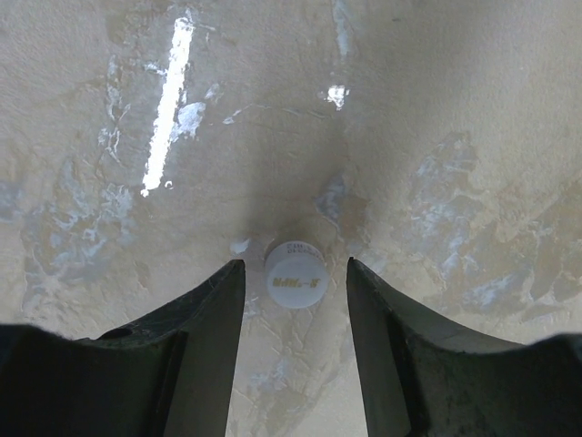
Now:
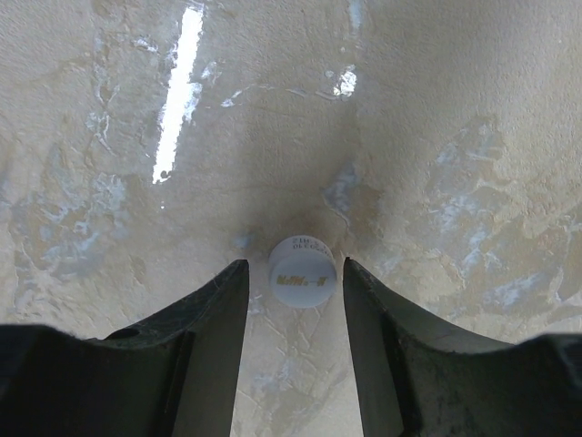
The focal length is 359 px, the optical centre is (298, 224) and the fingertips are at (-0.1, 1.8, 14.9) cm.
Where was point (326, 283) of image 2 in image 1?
[318, 285]
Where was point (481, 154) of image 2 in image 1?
[457, 166]
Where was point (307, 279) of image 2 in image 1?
[301, 281]
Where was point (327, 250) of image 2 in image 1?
[319, 254]
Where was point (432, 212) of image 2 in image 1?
[414, 219]
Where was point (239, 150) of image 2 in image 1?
[238, 163]
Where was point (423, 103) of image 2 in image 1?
[404, 121]
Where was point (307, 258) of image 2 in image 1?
[301, 262]
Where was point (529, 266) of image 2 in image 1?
[503, 268]
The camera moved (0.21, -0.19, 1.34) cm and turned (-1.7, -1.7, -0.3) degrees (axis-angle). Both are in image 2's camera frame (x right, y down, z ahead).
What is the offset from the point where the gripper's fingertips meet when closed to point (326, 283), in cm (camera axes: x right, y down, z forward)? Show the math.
In image 1: (318, 285)
Lens distortion: small
Corrected for the turn = (318, 285) rotated by (1.7, 1.7, 0.3) degrees = (328, 274)
Disparity in y = 274 - 283 = -9 px, too small to triangulate
Estimated depth ≈ 15.3 cm
Right of the camera = (x - centre x) × depth / focal length = (326 - 298) × 15.3 / 359 = 1.2 cm
Down from the camera = (y - centre y) × depth / focal length = (283 - 224) × 15.3 / 359 = 2.5 cm
From the fingertips = (right, down, depth) - fingertips = (1.2, 2.5, 15.3) - (-0.1, 1.8, 14.9) = (1.3, 0.7, 0.4) cm
Between the fingers? yes
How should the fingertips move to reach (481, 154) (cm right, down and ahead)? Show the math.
In image 1: (457, 166)
Lens distortion: small, but the shift is too small to rely on once the turn is undone
Estimated depth ≈ 14.4 cm
Right of the camera = (x - centre x) × depth / focal length = (481 - 298) × 14.4 / 359 = 7.3 cm
Down from the camera = (y - centre y) × depth / focal length = (154 - 224) × 14.4 / 359 = -2.8 cm
From the fingertips = (right, down, depth) - fingertips = (7.3, -2.8, 14.4) - (-0.1, 1.8, 14.9) = (7.4, -4.6, -0.5) cm
Between the fingers? no
